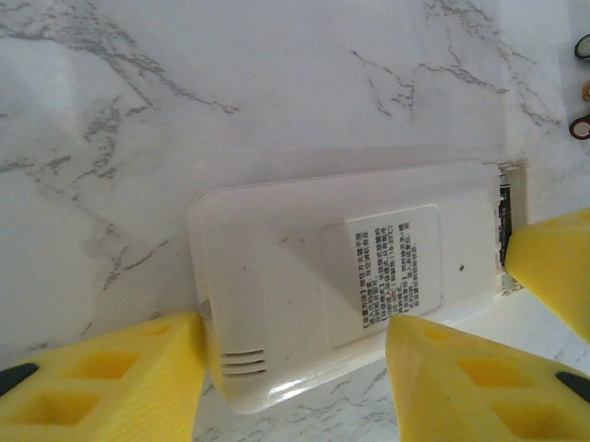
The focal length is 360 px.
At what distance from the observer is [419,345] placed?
0.074m

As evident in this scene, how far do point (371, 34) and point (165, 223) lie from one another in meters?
0.083

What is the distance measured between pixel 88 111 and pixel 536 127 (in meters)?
0.166

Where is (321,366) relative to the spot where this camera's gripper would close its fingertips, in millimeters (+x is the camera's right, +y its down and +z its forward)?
(6, 7, -5)

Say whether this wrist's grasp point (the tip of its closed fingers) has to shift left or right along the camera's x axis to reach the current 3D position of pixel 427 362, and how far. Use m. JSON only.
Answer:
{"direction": "right", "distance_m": 0.025}

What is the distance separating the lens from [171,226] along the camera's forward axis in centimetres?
8.8

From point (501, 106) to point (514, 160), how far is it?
23 mm

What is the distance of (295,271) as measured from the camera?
85mm

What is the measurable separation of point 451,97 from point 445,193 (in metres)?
0.044

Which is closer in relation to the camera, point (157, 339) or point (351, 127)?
point (157, 339)

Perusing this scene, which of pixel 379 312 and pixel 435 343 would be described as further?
pixel 379 312

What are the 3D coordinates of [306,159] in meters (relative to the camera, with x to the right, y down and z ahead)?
(0.004, -0.017, 0.104)

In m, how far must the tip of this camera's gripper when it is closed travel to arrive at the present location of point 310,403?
0.032

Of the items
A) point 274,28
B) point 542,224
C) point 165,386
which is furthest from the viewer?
point 542,224

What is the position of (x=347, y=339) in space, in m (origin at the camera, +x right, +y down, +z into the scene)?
(0.014, 0.031, 0.093)

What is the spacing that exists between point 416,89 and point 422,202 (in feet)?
0.141

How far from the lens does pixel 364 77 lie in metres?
0.111

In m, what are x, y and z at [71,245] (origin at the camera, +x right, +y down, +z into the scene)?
(-0.049, 0.006, 0.079)

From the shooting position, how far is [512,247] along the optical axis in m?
0.126

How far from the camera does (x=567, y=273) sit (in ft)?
0.346

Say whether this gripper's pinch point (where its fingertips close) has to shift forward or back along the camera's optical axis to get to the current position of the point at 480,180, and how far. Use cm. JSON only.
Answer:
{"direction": "forward", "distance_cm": 1.9}

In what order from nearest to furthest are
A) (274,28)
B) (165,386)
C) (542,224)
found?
(165,386)
(274,28)
(542,224)

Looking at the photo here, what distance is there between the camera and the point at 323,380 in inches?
3.59

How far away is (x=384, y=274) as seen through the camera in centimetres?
9.7

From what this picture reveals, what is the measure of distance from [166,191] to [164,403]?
46 millimetres

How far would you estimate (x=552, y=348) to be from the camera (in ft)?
0.559

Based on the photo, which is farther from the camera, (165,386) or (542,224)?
(542,224)
